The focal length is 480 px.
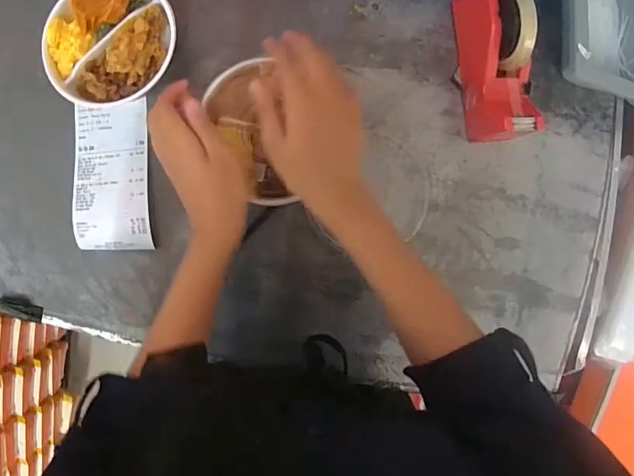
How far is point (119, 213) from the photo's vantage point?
1.441ft

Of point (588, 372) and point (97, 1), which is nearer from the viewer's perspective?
point (97, 1)

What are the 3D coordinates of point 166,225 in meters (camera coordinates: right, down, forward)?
(-0.155, -0.012, 0.478)

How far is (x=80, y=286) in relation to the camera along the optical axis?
470 mm

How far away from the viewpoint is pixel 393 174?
499 millimetres

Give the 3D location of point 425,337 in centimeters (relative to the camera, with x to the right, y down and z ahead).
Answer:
(8.5, 7.7, 36.0)

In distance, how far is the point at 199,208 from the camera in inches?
14.33

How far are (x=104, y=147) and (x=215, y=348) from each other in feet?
0.78

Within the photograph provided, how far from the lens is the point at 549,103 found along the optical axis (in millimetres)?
521

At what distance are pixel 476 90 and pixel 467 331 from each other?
0.26 m

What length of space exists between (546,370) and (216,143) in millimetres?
502

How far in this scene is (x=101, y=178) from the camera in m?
0.44

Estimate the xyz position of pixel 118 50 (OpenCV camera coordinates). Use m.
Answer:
(-0.170, -0.162, 0.368)

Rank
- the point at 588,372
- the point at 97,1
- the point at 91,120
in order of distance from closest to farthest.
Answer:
the point at 97,1, the point at 91,120, the point at 588,372

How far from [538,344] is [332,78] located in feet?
1.40

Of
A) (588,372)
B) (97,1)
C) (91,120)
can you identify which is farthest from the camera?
(588,372)

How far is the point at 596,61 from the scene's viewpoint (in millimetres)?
495

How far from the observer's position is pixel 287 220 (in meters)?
0.51

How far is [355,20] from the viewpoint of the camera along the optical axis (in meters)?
0.48

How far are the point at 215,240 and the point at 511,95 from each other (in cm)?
32.0

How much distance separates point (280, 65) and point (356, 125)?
77mm
